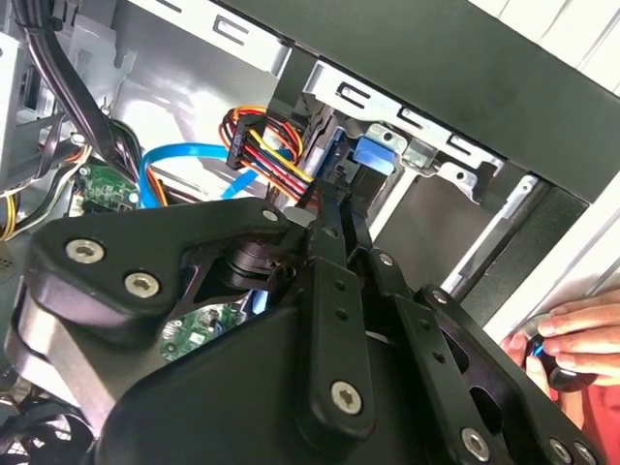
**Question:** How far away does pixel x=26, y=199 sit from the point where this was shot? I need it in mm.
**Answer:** 322 mm.

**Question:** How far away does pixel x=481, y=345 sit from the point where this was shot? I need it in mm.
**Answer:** 103 mm.

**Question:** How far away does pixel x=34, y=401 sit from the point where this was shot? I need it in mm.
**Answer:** 345 mm.

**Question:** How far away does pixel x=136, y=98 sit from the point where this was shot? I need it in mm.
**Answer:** 296 mm.

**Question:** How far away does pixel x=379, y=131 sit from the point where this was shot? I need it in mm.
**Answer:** 151 mm.

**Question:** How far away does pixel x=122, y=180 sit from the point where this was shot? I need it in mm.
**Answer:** 309 mm.

